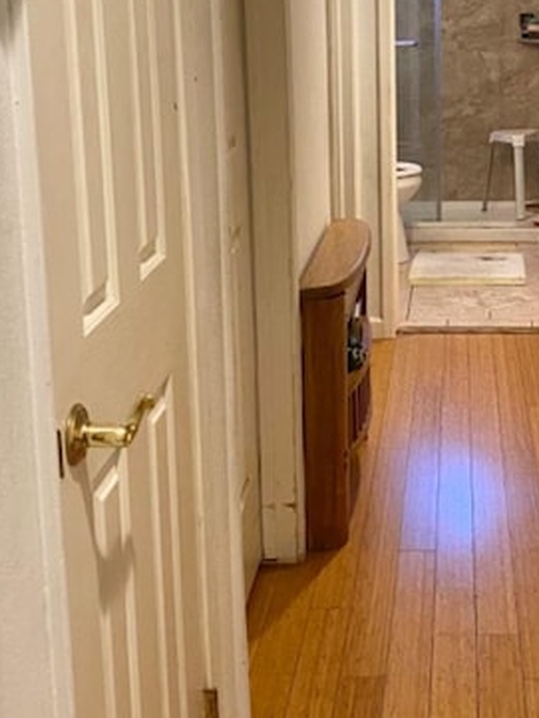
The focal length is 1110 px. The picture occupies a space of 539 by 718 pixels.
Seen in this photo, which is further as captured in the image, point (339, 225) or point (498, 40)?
point (498, 40)

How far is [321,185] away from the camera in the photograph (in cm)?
338

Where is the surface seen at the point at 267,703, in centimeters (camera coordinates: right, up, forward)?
(0, -69, 239)

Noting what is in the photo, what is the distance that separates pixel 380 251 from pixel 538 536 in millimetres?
1725

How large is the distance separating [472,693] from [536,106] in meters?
4.67

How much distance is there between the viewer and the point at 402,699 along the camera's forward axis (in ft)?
7.78

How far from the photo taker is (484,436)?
11.7ft

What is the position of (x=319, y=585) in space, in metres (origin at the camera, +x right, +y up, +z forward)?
(0.13, -0.54, 2.79)

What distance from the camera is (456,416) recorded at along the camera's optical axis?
372cm

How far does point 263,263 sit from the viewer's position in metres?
2.66

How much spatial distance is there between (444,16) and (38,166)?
5621 millimetres

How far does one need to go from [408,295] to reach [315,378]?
2308 millimetres

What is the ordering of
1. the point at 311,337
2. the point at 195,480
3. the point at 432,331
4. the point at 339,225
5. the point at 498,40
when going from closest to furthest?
the point at 195,480 < the point at 311,337 < the point at 339,225 < the point at 432,331 < the point at 498,40

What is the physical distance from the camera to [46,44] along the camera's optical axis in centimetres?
109

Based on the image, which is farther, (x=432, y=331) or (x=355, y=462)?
(x=432, y=331)

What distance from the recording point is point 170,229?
5.24 feet

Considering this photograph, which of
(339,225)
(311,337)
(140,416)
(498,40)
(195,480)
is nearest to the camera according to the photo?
(140,416)

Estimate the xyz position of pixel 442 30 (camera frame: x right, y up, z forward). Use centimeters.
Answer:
(100, 191, 626)

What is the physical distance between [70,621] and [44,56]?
0.59 meters

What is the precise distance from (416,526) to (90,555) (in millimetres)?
1839

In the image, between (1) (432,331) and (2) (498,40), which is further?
(2) (498,40)

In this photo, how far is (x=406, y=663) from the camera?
248cm

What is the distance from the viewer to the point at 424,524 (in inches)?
120
